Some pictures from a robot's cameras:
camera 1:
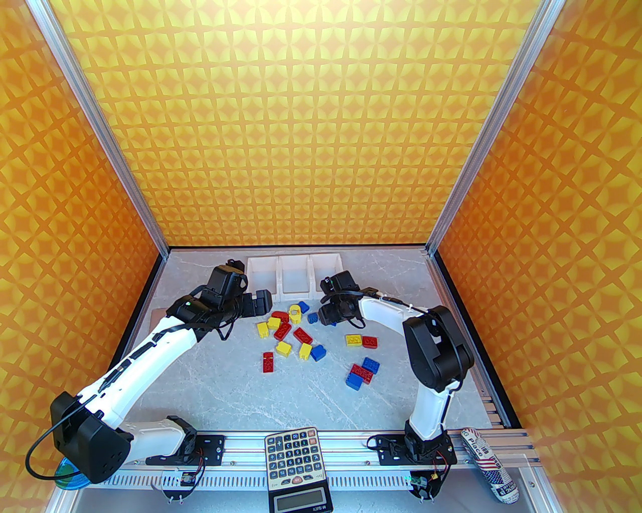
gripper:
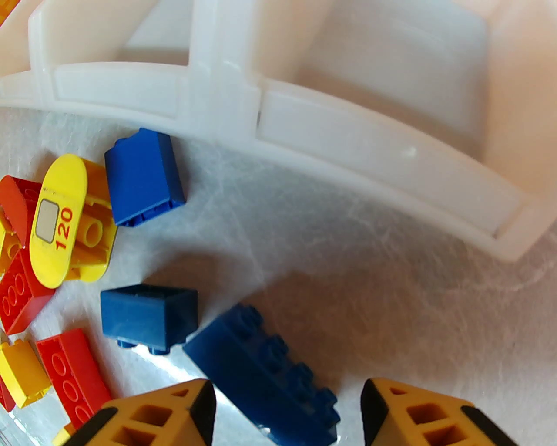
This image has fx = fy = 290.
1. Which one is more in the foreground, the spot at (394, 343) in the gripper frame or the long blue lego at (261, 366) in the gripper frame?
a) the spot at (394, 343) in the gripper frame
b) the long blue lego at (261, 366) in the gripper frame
b
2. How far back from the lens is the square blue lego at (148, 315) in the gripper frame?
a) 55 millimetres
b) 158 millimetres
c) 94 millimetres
c
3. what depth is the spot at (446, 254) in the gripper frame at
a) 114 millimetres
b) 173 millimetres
a
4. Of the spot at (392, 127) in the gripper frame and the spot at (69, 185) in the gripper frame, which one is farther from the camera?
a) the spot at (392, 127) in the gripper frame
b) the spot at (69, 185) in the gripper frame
b
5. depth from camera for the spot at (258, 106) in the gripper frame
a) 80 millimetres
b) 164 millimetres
a
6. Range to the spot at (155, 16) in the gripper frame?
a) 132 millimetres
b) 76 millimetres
a
